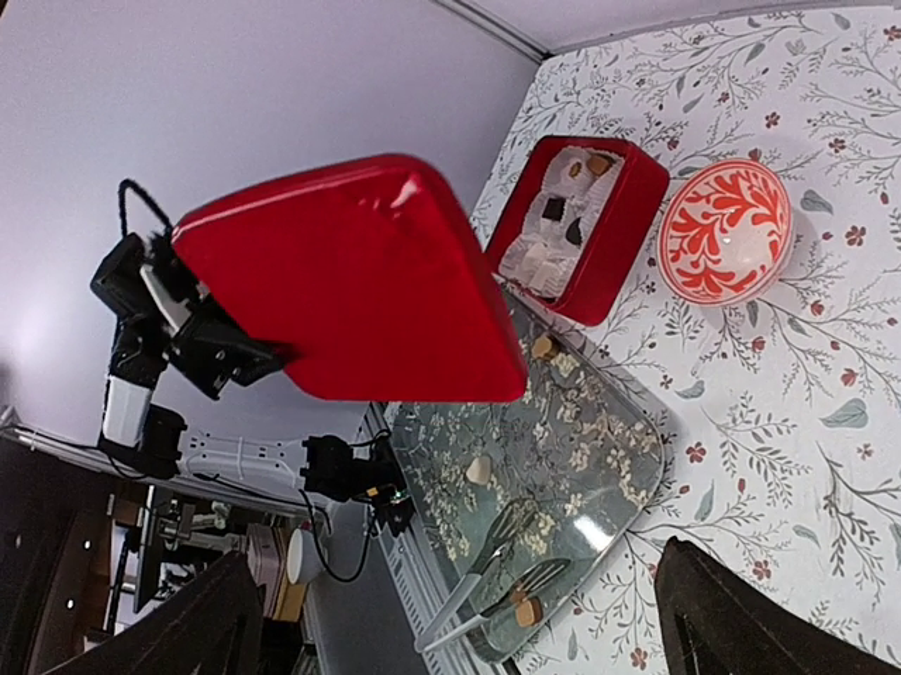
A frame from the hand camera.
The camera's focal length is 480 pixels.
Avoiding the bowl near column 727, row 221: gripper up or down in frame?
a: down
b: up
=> a
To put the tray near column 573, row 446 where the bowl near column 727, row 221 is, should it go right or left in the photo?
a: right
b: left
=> a
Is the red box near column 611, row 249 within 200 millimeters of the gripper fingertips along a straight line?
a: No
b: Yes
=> a
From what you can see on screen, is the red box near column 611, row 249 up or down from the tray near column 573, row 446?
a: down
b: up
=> b
